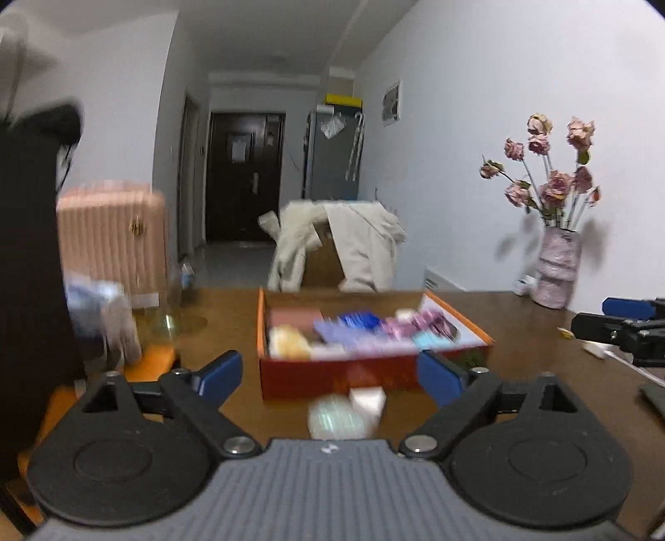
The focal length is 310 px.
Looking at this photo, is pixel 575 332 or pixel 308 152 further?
pixel 308 152

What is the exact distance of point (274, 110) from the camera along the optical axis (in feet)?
13.665

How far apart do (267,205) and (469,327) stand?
4489mm

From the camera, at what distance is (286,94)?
4.108 m

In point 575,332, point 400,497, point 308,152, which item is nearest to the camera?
point 400,497

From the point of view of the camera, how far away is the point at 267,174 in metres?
4.470

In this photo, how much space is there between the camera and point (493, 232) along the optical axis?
3.810ft

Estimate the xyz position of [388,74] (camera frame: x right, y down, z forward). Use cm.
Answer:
(48.2, -172.9, 220.1)

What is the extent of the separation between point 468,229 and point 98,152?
2.948 metres

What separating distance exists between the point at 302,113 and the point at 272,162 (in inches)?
35.46

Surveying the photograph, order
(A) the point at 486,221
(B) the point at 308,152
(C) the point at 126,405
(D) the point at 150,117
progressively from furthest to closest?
(B) the point at 308,152
(D) the point at 150,117
(A) the point at 486,221
(C) the point at 126,405

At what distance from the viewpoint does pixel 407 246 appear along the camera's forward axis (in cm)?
201.1

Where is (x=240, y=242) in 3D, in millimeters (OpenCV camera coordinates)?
(-1415, -561, 4669)

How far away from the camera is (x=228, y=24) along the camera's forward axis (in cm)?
221.3

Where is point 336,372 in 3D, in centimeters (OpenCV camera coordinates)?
(0.6, 10.9, 35.4)

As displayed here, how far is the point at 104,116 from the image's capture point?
1.937 meters

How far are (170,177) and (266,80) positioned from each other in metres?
2.185

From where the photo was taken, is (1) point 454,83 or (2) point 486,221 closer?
(2) point 486,221

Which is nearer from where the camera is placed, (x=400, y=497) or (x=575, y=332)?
(x=400, y=497)

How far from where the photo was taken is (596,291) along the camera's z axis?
0.660 meters

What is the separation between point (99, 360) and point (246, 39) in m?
3.622

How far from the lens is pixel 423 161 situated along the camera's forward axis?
5.742 feet

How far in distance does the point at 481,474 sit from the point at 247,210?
4.829 m
